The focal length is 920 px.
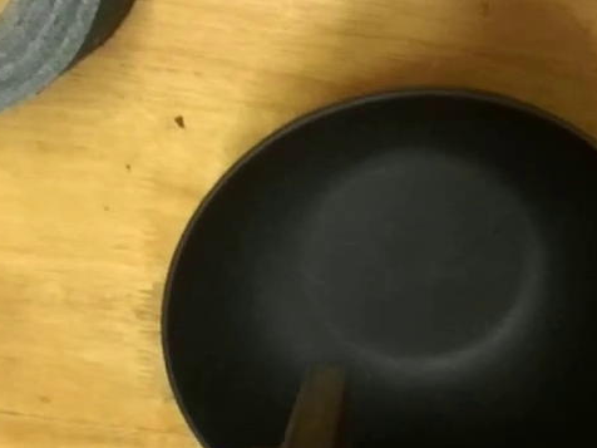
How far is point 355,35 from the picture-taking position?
12.98 inches

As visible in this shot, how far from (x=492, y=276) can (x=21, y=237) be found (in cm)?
18.6

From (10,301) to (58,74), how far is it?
5.12 inches

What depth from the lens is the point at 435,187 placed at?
13.52 inches

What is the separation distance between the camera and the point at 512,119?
28.3 cm

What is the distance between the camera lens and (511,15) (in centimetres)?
31.9

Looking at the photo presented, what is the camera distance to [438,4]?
12.63 inches

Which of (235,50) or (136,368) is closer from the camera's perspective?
(235,50)

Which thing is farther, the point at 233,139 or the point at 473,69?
the point at 233,139

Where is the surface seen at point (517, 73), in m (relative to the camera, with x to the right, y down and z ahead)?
(0.079, -0.054, 0.326)

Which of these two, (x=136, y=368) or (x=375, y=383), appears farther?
(x=136, y=368)

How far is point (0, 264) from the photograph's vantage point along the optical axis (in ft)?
1.275

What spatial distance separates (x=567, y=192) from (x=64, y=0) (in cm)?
17.3

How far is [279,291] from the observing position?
355mm

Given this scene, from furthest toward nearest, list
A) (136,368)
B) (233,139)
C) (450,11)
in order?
(136,368) → (233,139) → (450,11)

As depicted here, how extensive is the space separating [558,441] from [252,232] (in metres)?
0.137

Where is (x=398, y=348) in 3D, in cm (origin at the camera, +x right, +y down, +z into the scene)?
(4.1, 5.1, 37.0)

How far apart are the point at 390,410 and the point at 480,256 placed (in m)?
0.074

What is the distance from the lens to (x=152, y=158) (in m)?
0.361

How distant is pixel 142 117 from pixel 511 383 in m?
0.174

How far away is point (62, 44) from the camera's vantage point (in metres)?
0.297

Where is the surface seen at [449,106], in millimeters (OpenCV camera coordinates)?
(48, -37, 286)

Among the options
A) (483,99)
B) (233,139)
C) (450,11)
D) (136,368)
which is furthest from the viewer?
(136,368)
